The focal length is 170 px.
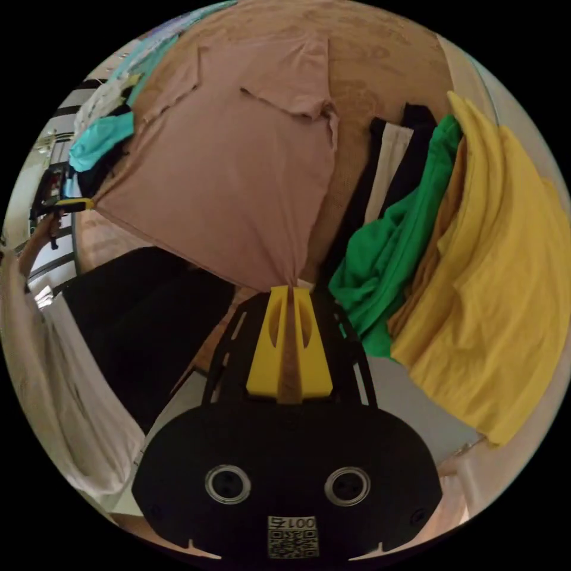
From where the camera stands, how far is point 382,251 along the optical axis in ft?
0.642

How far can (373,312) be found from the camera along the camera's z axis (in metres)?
0.208

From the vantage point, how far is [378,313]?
20.5 centimetres

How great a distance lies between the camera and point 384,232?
0.189m

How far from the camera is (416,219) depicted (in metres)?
0.150

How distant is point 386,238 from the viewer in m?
0.189
